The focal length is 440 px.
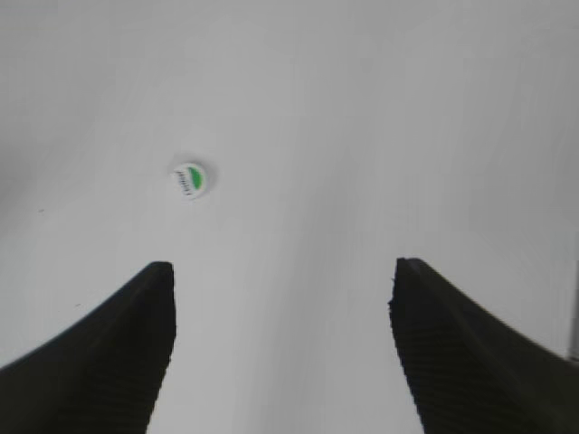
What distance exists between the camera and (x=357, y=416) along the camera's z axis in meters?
0.383

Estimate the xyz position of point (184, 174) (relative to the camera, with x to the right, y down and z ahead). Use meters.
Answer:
(-0.088, -0.022, 0.363)

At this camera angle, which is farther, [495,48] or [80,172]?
[495,48]

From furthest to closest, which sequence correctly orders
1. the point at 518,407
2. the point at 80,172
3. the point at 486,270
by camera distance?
the point at 486,270 → the point at 80,172 → the point at 518,407

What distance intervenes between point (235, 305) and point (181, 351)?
57mm

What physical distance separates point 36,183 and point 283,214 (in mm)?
200

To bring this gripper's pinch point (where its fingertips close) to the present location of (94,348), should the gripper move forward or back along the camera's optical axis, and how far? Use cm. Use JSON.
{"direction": "back", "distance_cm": 4.3}

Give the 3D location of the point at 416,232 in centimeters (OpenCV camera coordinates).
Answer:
(11.1, 2.9, 39.5)

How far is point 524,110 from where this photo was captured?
0.410m

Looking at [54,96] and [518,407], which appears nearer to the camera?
[518,407]

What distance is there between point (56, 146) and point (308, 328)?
0.839 ft

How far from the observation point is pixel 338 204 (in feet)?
1.271

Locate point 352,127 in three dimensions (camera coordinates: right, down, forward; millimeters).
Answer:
(53, -64, 391)

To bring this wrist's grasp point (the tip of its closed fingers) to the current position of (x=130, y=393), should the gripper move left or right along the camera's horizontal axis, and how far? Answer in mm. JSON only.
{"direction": "left", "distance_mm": 31}

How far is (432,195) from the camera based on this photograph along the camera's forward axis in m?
0.398

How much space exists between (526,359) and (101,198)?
0.349 meters

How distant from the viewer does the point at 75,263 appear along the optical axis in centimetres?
35.9

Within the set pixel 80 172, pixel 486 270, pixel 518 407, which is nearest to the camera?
pixel 518 407

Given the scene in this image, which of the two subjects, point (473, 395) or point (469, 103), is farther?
point (469, 103)

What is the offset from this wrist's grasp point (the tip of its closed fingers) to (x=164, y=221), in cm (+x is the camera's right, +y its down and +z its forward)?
(-10.5, -0.8, 24.7)

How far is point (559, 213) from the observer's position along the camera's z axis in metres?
0.412

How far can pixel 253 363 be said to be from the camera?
0.373 meters

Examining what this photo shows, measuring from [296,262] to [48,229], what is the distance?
0.202 m

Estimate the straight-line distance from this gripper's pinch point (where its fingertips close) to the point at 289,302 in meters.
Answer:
0.265

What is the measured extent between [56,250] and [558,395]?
0.371 meters

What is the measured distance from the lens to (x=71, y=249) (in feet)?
1.178

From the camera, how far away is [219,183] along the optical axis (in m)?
0.375
